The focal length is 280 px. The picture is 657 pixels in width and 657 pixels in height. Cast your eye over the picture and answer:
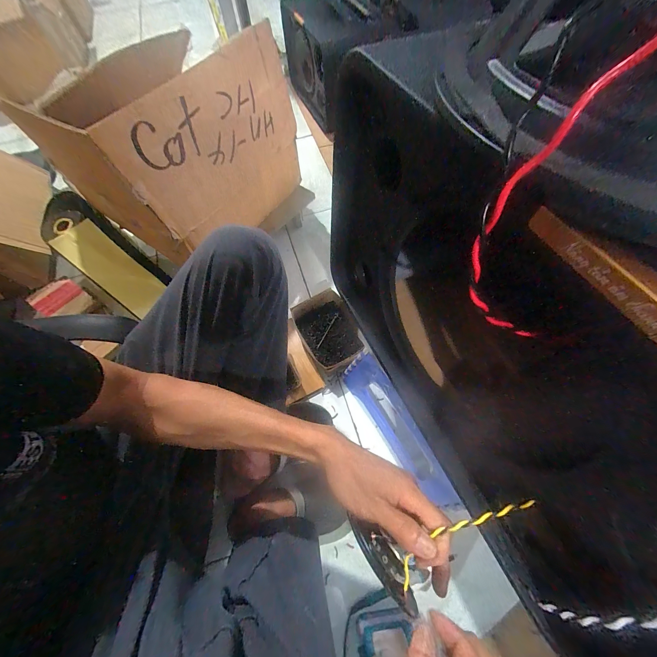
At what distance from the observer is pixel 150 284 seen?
749 mm

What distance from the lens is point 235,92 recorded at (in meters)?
0.518

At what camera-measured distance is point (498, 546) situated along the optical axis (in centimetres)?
25.0

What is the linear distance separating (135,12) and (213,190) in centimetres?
200.6

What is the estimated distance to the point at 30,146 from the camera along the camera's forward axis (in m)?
1.033

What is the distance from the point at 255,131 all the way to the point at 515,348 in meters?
0.649

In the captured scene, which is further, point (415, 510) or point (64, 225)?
point (64, 225)

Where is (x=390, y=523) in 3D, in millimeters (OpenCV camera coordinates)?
(53, 166, 235)

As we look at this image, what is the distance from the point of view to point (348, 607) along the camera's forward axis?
1.597 feet

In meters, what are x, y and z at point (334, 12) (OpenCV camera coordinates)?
(0.020, -1.095, 0.959)

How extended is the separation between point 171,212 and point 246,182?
7.94 inches

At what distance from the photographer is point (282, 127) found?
65.5 centimetres

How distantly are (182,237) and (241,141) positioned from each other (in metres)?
0.239

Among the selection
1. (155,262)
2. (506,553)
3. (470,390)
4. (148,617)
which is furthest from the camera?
(155,262)

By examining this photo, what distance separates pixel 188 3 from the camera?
5.088 feet

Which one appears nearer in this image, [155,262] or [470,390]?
[470,390]

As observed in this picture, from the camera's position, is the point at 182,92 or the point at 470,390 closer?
the point at 470,390

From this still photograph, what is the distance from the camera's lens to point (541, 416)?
0.275 meters

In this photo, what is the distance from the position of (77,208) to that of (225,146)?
47.9cm

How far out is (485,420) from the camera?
298 mm

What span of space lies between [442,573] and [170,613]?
0.226m

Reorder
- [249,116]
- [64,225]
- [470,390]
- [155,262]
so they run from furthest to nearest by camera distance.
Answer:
[155,262] > [64,225] > [249,116] > [470,390]

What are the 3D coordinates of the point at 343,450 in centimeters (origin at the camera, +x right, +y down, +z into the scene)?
(1.5, 12.5, 28.2)
